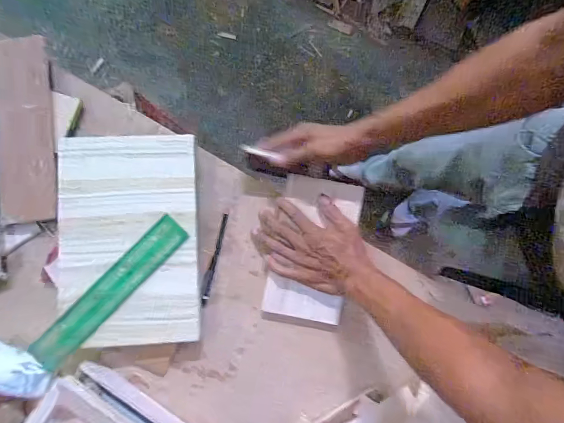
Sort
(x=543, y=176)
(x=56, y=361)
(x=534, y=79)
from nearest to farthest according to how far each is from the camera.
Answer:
(x=534, y=79), (x=543, y=176), (x=56, y=361)

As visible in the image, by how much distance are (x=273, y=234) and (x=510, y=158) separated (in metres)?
0.390

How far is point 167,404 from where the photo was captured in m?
0.512

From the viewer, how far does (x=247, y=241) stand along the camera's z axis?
52.5 centimetres

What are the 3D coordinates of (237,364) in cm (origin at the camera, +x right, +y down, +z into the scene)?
(-6.5, 22.6, 52.0)

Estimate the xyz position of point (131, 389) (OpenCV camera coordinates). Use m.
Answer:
(-0.212, 0.250, 0.505)

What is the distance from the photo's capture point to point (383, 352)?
19.87 inches

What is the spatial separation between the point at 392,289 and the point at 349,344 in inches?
6.09

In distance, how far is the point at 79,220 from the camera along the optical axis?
1.611ft

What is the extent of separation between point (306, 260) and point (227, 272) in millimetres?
127

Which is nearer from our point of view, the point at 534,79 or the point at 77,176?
the point at 534,79

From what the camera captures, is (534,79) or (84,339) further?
(84,339)

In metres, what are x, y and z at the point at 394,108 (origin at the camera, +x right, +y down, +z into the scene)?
(0.141, -0.129, 0.411)

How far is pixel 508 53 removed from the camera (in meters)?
0.322

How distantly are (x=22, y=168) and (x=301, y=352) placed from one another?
19.59 inches

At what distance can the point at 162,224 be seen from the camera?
0.490 meters

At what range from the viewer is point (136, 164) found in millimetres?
495

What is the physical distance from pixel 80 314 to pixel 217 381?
8.39 inches

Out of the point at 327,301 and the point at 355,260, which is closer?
the point at 355,260

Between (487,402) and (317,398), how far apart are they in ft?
0.974

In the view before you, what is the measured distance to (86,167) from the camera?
49.2cm

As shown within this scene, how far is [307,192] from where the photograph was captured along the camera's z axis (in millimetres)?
508

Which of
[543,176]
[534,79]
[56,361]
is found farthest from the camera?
[56,361]
